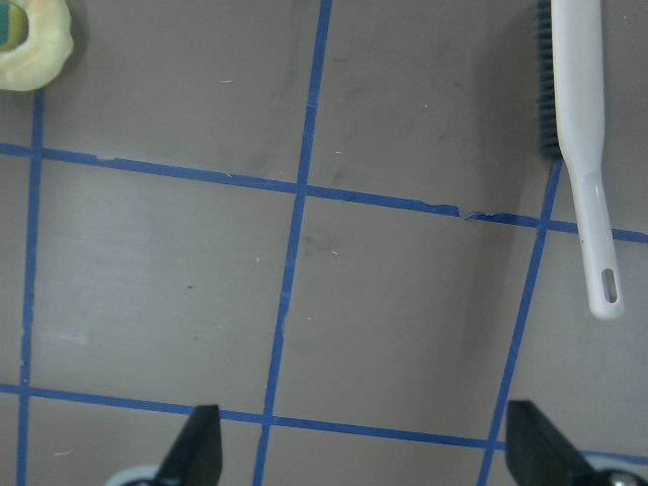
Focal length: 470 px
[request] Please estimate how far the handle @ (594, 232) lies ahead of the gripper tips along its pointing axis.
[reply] The handle @ (594, 232) is 235 millimeters ahead.
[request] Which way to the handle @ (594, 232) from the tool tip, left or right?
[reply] The handle @ (594, 232)? right.
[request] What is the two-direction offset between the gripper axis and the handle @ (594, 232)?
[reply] You'd move 208 millimeters to the right and 44 millimeters up.
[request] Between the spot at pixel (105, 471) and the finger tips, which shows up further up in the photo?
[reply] The finger tips are further up in the photo.
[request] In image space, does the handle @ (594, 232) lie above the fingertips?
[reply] Yes.
